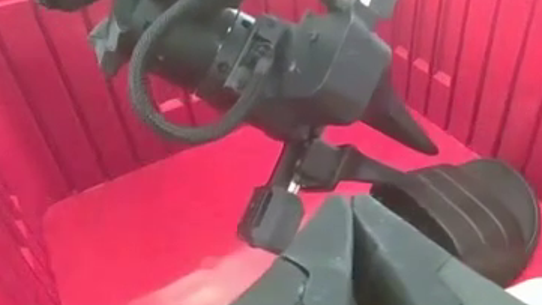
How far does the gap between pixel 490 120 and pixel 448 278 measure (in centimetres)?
42.5

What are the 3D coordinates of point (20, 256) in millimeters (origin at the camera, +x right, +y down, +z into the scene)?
(-164, 68, 333)

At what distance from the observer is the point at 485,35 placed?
0.413m

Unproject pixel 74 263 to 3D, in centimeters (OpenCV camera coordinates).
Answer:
(-16.3, 9.2, 42.1)

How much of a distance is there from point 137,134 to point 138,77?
25.2 centimetres

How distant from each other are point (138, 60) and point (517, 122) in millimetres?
335

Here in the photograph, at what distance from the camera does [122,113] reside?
466mm

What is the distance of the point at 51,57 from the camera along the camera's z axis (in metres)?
0.409

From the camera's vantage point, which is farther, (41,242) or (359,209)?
(41,242)

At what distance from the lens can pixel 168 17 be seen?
0.249m

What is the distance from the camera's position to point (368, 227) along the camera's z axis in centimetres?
8.7

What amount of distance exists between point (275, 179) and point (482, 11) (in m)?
0.263

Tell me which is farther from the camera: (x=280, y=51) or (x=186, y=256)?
(x=186, y=256)

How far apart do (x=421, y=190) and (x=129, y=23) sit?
0.228m

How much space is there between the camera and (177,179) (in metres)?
0.491

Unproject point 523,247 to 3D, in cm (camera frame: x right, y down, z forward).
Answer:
(18.8, 7.1, 34.9)

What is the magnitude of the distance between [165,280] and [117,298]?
1.49 inches

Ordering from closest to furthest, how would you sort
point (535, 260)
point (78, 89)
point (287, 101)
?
1. point (287, 101)
2. point (535, 260)
3. point (78, 89)

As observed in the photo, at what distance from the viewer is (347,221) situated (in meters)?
0.088

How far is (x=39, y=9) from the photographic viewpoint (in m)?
0.388

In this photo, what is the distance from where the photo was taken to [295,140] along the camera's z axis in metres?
0.283

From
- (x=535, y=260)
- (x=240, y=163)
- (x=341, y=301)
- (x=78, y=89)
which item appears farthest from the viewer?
(x=240, y=163)

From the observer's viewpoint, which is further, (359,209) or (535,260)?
(535,260)
